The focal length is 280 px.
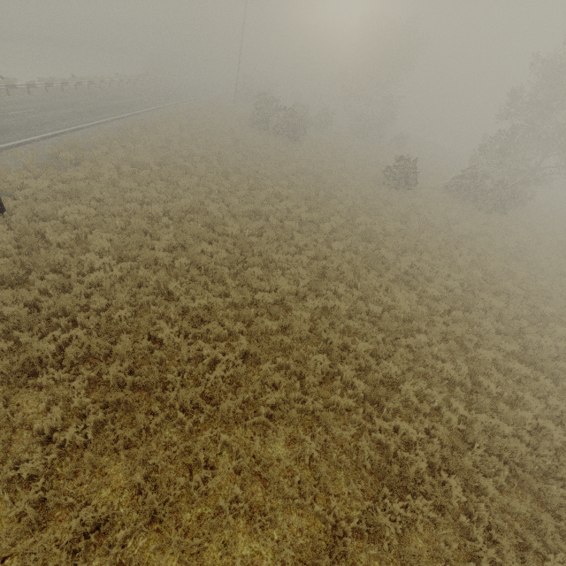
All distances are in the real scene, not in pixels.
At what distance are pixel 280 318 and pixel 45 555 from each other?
22.0 ft

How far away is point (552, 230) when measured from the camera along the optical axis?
23.5m

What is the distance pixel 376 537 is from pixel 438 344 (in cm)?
621

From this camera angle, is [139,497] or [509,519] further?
[509,519]

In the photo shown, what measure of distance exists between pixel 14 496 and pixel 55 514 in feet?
2.57

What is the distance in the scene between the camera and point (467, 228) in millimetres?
19312

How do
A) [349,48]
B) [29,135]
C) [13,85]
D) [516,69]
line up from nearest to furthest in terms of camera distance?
[29,135] → [13,85] → [349,48] → [516,69]

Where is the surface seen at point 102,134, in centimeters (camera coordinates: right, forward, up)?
(-1170, 1831, 959)

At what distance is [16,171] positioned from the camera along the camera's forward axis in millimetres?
12352

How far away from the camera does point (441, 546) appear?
17.3 ft

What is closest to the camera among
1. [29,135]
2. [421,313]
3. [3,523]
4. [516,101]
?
[3,523]

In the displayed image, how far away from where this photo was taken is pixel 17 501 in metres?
4.74

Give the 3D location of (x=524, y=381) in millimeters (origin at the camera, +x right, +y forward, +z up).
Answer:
(7592, 8883, -3095)

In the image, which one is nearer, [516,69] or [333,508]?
[333,508]

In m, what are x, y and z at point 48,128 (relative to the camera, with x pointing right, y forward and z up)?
(-14.78, 17.81, 9.71)

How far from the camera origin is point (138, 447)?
571 centimetres

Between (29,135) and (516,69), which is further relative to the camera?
(516,69)

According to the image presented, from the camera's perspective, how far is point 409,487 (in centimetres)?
557

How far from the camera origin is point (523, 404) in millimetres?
8469

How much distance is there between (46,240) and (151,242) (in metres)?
3.46

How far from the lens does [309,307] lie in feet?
30.9
